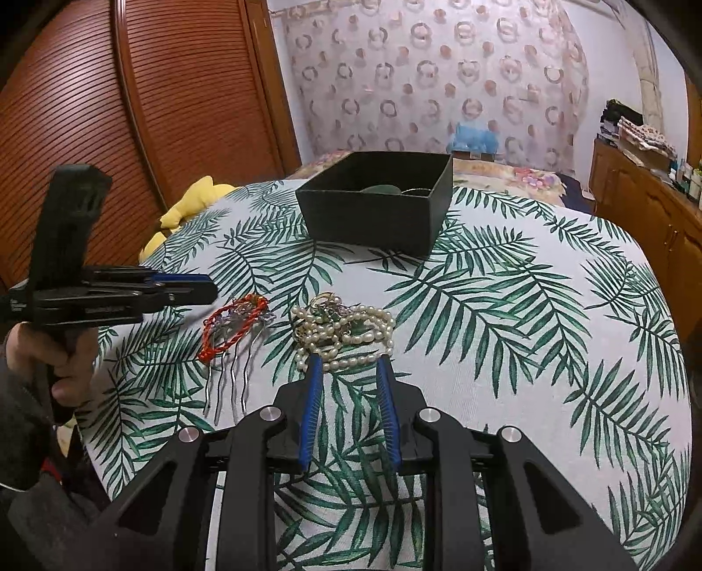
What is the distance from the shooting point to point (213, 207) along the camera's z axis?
1.422 feet

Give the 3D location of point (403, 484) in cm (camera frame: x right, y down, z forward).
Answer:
(2.6, 9.3, 10.9)

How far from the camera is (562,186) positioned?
90.9 cm

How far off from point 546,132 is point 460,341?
2.097 meters

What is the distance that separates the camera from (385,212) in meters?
0.213

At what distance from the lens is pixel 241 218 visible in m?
0.361

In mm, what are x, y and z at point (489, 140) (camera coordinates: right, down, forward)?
(1001, -1113, 1512)

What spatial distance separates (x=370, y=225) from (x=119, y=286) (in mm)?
204

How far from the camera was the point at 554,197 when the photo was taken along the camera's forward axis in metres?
0.866

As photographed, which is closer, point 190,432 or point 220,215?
point 190,432

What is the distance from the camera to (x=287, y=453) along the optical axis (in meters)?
0.066

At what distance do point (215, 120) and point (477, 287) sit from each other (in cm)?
124.2

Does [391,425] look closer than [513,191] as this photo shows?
Yes

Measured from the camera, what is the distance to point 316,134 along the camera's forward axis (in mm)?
2085

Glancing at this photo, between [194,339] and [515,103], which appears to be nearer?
[194,339]

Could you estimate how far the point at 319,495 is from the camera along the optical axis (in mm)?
111

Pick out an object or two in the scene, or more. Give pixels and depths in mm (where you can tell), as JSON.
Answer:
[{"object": "red cord bracelet", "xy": [233, 325]}, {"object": "silver hair comb", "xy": [234, 378], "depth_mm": 169}, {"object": "yellow plush toy", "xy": [184, 215], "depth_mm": 658}, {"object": "black open box", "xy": [377, 206], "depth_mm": 212}]

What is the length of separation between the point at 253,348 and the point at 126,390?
0.467 ft
